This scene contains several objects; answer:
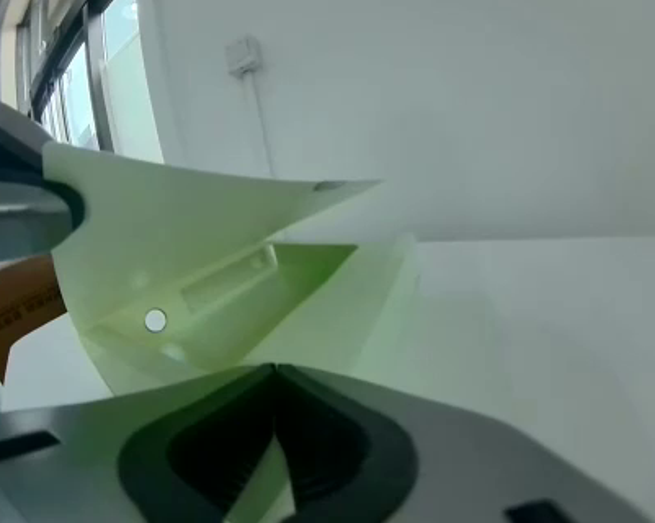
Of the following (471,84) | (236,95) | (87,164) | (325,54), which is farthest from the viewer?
(236,95)

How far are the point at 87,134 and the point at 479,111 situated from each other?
2.270 meters

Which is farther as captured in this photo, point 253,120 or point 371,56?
point 253,120

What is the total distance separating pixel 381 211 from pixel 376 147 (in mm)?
137

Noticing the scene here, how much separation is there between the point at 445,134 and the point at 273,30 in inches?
18.07

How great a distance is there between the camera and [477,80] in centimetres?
38.2

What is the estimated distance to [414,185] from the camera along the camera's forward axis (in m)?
0.499

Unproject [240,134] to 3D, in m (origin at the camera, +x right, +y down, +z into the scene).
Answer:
(-0.217, -0.332, 0.563)

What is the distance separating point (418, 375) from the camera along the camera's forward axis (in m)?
0.192

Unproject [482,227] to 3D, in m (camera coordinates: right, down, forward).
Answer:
(0.326, -0.065, 0.486)

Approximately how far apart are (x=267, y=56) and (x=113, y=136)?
1.411 metres

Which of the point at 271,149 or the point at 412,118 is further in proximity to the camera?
the point at 271,149

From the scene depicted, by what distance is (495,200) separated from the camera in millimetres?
459

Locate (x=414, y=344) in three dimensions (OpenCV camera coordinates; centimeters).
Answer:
(8.2, 7.7, 22.7)

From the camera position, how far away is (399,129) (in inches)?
18.30

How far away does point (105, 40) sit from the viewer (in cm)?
85.2

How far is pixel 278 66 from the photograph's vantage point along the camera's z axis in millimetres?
470

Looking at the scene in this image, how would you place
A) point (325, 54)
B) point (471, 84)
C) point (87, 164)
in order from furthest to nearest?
1. point (325, 54)
2. point (471, 84)
3. point (87, 164)

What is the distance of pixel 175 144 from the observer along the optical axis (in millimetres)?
610

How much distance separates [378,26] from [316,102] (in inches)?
8.27

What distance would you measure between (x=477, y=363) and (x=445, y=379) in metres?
0.034

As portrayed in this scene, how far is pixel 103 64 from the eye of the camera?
2.987ft

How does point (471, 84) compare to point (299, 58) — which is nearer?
point (471, 84)
